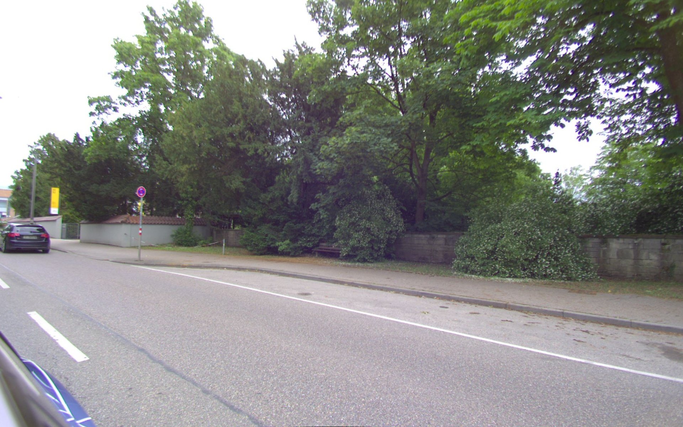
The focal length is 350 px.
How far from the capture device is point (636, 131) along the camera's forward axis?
44.4 ft

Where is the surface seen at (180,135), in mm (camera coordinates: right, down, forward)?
(-7390, -3529, 16861)

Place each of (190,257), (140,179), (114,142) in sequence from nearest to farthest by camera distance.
(190,257) < (114,142) < (140,179)

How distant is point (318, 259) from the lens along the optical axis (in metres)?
16.5

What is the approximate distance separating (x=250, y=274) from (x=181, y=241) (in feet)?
45.3

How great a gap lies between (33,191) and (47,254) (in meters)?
32.4

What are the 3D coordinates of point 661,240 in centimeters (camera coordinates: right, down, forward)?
(959, 82, 1045)

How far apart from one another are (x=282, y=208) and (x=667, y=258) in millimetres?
14473

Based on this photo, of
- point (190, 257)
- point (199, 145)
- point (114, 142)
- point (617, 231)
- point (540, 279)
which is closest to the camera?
point (540, 279)

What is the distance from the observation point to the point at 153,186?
26512mm

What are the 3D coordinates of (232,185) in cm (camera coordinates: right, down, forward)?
(-475, -118, 1621)

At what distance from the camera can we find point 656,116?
450 inches

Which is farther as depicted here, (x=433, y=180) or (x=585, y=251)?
(x=433, y=180)

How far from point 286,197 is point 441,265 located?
816cm

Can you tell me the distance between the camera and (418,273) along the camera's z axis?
11.7 metres

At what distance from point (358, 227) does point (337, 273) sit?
10.0 ft

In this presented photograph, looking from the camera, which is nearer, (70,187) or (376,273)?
(376,273)

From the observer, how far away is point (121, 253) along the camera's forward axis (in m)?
18.8

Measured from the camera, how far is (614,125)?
44.3 feet

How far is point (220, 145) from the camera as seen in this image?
1845 centimetres

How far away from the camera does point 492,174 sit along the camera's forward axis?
16832 mm

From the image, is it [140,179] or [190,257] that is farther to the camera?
[140,179]

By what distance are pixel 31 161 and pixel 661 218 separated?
215ft
